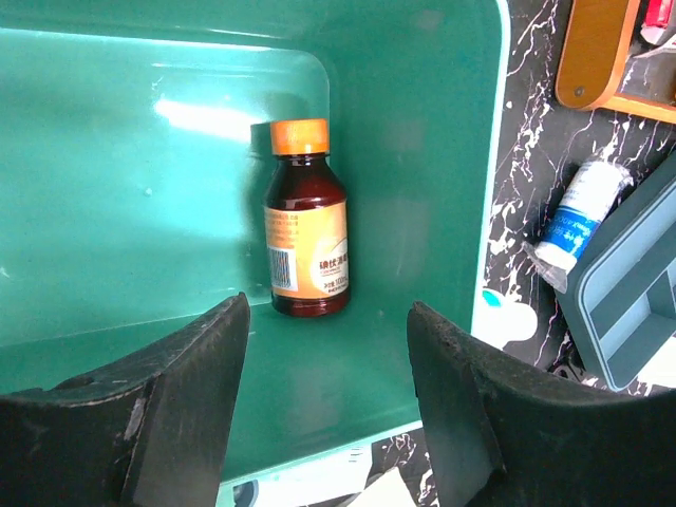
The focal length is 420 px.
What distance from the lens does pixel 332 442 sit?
0.473 feet

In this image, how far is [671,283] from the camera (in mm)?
425

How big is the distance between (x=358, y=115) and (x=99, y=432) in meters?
0.18

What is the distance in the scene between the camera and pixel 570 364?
1.294 feet

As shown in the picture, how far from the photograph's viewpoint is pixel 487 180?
13.5 centimetres

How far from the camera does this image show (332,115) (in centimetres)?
23.0

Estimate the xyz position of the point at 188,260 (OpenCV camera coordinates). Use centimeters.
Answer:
(-7.7, 0.2, 22.5)

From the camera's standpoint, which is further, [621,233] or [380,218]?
[621,233]

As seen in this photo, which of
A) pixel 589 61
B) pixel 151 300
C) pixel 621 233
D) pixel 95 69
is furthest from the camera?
pixel 621 233

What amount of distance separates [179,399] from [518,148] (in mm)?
295

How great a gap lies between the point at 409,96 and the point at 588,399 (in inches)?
5.30

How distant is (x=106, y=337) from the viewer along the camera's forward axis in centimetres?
21.1

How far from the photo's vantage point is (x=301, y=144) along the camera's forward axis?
7.68 inches

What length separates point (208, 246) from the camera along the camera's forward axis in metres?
0.23

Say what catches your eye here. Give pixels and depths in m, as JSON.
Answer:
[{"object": "medicine kit", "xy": [307, 238], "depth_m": 0.201}]

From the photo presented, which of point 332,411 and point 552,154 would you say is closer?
point 332,411

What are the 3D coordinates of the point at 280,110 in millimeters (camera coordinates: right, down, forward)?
(-27, -79, 222)

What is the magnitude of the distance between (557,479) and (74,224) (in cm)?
21.5
